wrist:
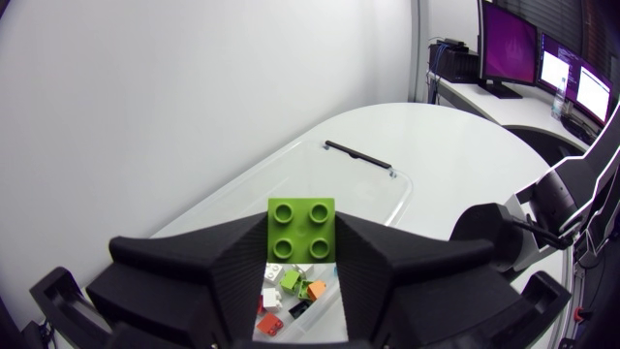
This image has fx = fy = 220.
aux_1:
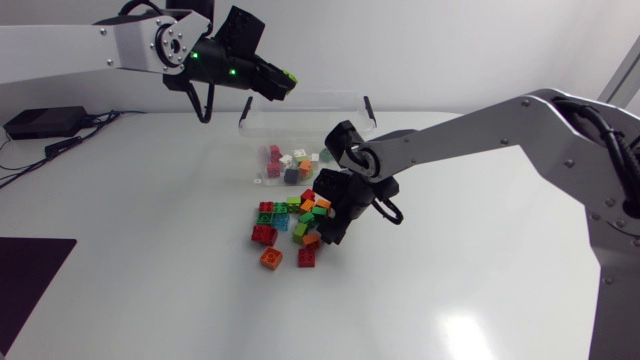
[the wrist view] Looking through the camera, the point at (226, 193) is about 26.6 centimeters away.
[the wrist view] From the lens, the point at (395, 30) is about 99.1 centimeters away.
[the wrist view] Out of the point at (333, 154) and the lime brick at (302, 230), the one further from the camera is the point at (333, 154).
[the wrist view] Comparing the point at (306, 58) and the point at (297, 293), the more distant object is the point at (306, 58).
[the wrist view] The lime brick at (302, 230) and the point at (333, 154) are 23.0 centimeters apart.
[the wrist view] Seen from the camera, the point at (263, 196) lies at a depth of 30.9 centimeters.
